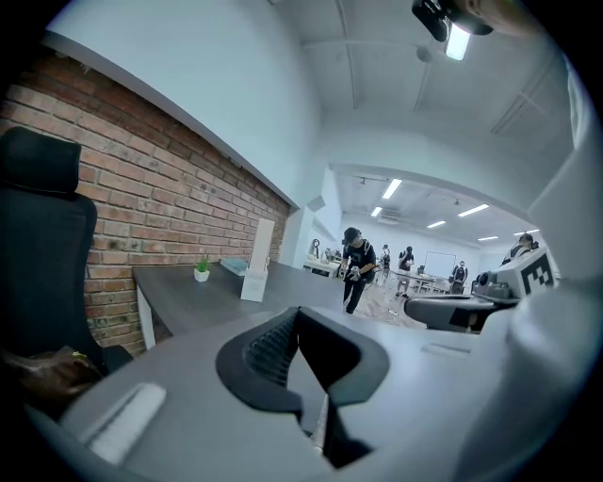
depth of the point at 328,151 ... 175.8 centimeters
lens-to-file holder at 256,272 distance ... 52.0 centimeters
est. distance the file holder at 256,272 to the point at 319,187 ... 144.6 centimeters
